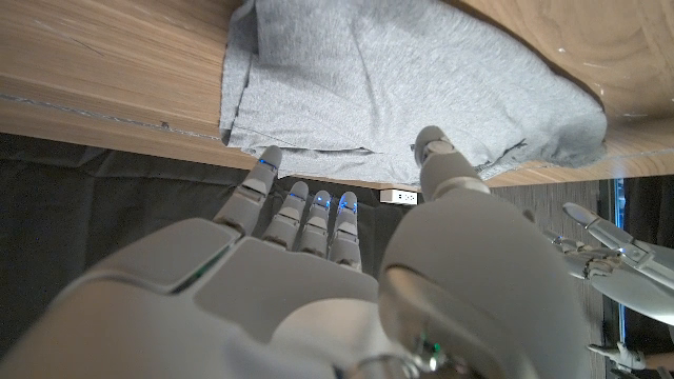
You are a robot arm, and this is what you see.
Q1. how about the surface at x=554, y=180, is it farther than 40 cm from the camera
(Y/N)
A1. Y

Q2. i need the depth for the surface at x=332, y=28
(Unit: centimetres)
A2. 14.8 cm

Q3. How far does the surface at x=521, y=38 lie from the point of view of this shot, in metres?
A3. 0.155 m

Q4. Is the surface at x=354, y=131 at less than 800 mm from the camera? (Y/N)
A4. Y

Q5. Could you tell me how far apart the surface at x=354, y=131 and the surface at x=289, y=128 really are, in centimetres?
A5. 9.2 cm

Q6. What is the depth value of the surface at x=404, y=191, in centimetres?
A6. 90.4 cm

